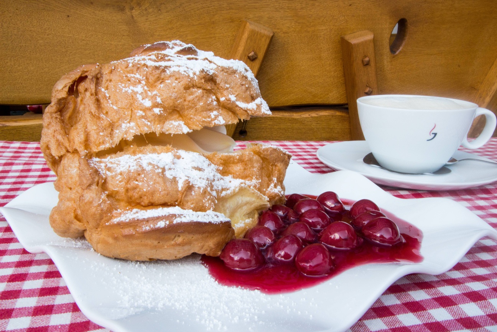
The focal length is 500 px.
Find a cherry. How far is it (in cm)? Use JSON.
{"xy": [241, 254], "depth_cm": 23.3}
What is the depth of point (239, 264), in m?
0.231
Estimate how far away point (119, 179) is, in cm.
23.3
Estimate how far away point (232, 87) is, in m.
0.263
